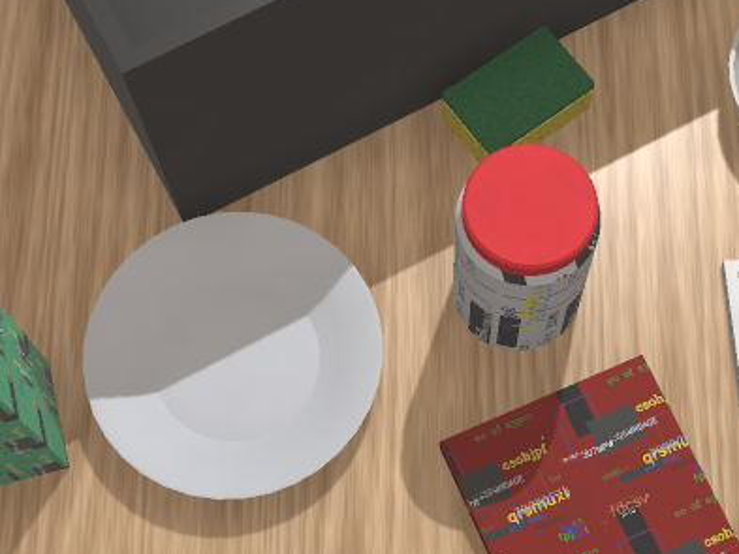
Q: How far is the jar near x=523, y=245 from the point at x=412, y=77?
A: 19.5 centimeters
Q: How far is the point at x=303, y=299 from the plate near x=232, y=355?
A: 5.9 centimeters
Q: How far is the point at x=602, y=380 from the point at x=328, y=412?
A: 17.4 centimeters
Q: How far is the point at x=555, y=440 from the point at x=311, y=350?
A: 16.7 centimeters
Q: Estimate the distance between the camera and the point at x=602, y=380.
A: 94.5 centimeters
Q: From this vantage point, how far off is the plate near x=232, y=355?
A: 97.3 centimeters
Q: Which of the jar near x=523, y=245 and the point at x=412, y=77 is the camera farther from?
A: the point at x=412, y=77
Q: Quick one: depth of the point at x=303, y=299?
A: 98.2 centimeters
